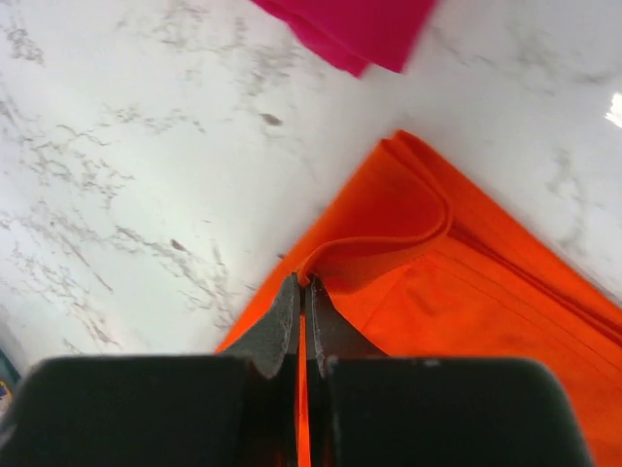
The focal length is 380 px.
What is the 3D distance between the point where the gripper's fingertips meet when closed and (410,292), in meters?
0.064

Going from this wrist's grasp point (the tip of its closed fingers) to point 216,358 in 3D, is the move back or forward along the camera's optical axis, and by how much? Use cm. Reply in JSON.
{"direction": "back", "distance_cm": 11.5}

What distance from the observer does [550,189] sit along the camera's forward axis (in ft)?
0.492

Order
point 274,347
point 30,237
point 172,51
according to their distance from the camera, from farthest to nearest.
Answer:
point 30,237, point 172,51, point 274,347

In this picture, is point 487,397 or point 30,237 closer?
point 487,397

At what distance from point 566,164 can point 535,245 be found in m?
0.034

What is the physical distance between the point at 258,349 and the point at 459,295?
124mm

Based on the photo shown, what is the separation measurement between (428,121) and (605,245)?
8.6 cm

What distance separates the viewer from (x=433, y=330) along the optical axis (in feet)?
0.611

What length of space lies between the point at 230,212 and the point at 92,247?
182mm

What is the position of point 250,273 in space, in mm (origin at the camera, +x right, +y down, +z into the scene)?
(-39, 26, 251)

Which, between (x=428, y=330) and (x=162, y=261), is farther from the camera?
(x=162, y=261)

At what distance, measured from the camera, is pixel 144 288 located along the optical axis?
0.322 m

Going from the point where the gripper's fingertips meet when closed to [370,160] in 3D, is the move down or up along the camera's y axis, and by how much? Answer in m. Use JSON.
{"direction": "up", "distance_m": 0.056}

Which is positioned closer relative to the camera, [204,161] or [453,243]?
[453,243]

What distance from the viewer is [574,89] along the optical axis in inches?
5.38

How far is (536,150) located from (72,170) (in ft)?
1.125

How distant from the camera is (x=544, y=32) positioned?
136mm

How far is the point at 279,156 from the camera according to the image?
0.211 m

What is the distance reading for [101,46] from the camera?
258 millimetres

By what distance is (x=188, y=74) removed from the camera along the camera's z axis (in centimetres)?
22.7

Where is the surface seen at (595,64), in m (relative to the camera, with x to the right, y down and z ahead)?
(0.100, -0.059, 0.132)

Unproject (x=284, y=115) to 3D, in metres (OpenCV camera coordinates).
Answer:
(-0.013, -0.063, 0.202)

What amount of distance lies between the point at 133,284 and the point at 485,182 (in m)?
0.290

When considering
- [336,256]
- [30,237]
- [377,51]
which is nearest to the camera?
[377,51]

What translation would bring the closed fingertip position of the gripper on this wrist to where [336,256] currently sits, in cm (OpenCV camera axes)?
(1.4, -1.1, 1.8)

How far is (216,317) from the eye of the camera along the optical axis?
284mm
